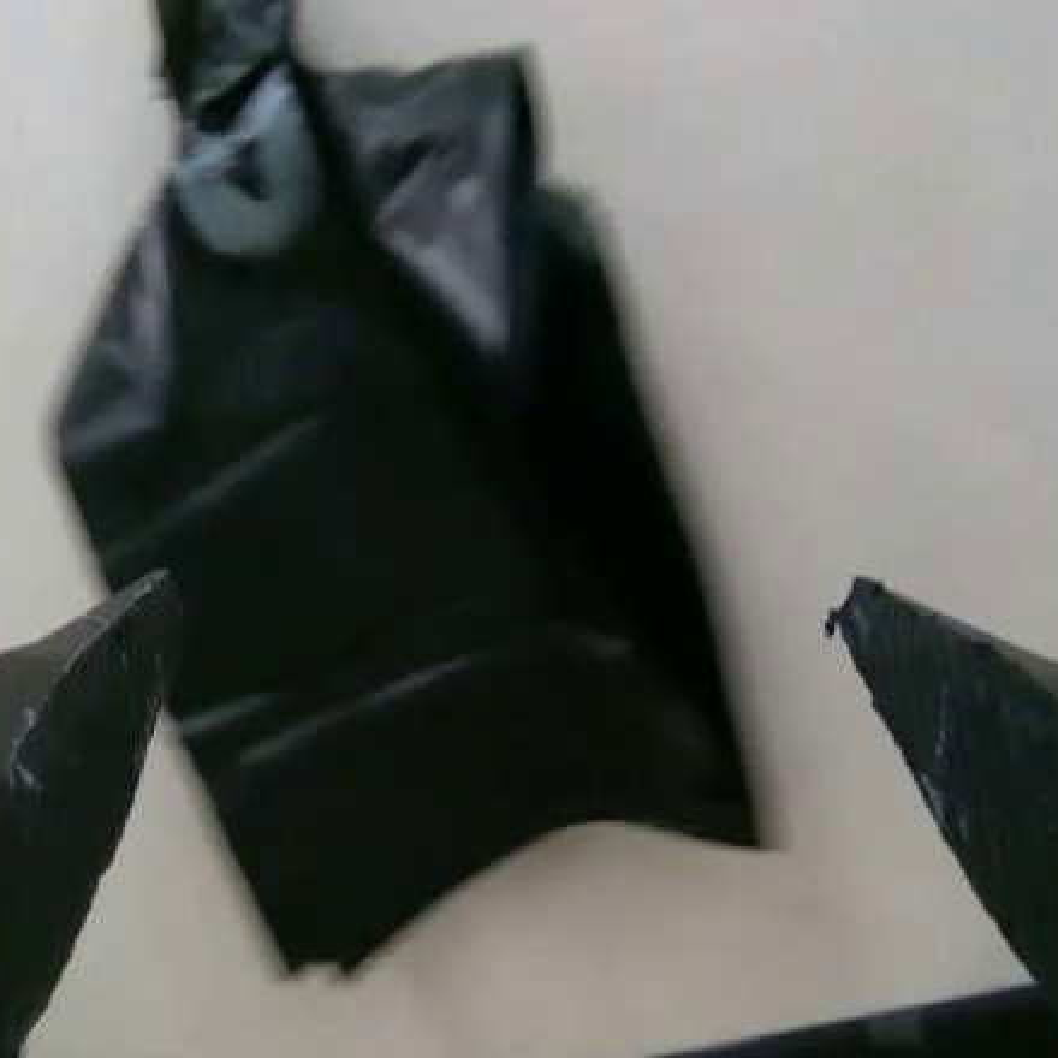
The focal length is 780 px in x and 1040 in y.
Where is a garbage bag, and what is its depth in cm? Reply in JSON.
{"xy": [349, 409], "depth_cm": 41.2}
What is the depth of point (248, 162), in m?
0.356
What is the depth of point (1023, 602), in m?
0.399
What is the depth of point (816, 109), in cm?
35.6
